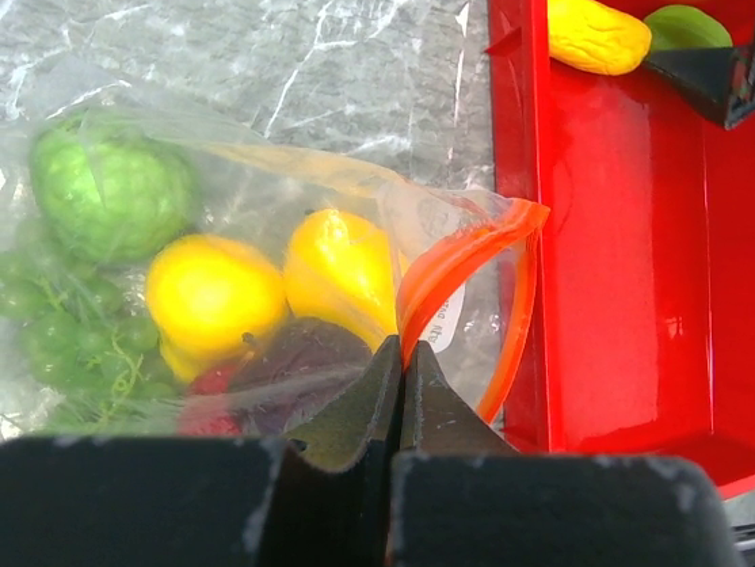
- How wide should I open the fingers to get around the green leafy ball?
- 70 mm.
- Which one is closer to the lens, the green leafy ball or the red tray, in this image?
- The green leafy ball.
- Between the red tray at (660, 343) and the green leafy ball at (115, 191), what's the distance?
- 458 mm.
